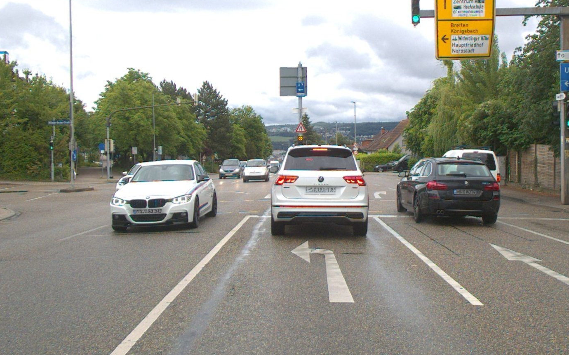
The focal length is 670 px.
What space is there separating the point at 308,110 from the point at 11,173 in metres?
21.3

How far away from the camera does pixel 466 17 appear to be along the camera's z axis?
70.7 ft

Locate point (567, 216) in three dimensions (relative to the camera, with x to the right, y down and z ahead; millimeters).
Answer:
(7509, 998, 17409)

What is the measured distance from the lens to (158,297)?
705 centimetres

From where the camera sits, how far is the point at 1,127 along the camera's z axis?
1842 inches

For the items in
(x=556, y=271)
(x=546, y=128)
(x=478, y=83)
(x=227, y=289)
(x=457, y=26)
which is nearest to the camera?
(x=227, y=289)

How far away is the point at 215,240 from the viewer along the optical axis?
11851 mm

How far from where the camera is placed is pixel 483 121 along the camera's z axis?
108 feet

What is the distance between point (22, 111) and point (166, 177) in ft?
120

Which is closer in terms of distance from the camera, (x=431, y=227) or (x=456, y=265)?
(x=456, y=265)

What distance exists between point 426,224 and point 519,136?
17.2 meters

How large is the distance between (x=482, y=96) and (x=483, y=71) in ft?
6.33

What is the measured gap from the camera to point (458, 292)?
731 centimetres

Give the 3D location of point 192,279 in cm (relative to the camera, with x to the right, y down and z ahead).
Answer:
(-111, 117, 819)

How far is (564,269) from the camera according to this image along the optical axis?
8.86 m

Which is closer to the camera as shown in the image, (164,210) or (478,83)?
(164,210)

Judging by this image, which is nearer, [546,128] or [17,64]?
[546,128]

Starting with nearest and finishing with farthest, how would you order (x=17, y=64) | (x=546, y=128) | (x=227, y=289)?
(x=227, y=289) → (x=546, y=128) → (x=17, y=64)

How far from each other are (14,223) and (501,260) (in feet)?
43.4

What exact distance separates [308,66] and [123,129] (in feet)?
98.4

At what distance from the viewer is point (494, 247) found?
10836 millimetres

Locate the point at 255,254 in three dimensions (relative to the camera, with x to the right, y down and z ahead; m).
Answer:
(-0.44, 1.12, 10.31)

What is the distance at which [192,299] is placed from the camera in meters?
7.03
